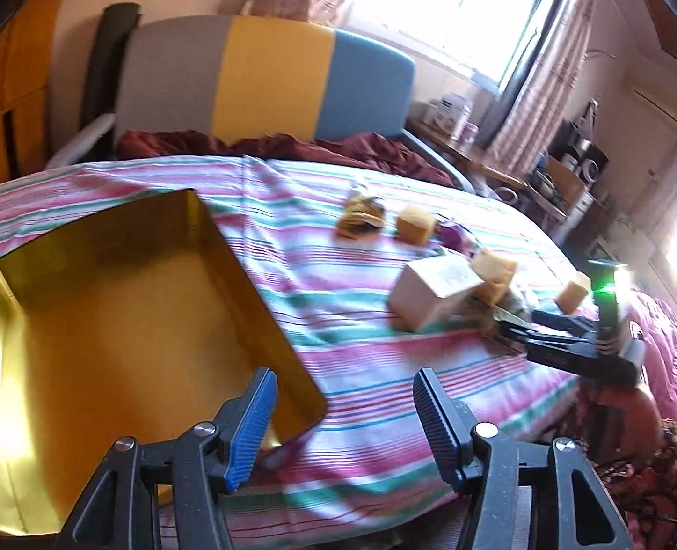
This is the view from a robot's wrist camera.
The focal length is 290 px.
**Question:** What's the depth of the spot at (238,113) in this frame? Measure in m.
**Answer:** That's 0.839 m.

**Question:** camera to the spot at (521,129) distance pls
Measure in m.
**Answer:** Somewhere near 1.383 m.

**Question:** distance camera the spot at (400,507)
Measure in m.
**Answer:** Roughly 0.164 m.

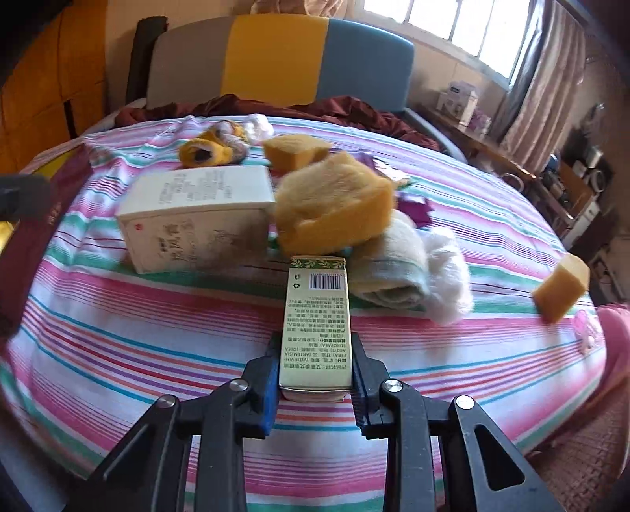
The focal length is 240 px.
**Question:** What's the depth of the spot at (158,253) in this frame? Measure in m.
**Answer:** That's 0.130 m.

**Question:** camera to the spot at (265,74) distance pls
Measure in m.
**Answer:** Somewhere near 0.675 m.

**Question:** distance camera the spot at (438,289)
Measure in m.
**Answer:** Roughly 0.146 m.

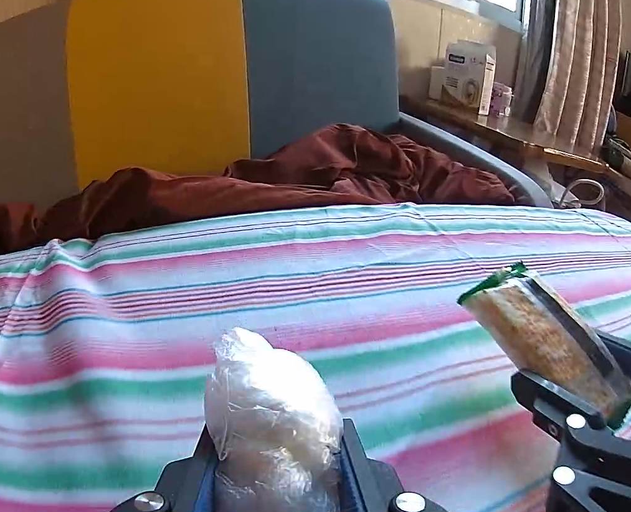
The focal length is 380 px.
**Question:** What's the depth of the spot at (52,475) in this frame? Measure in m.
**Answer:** That's 0.110 m.

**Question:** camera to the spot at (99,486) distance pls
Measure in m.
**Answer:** Somewhere near 0.110 m.

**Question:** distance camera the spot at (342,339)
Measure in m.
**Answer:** Roughly 0.205 m.

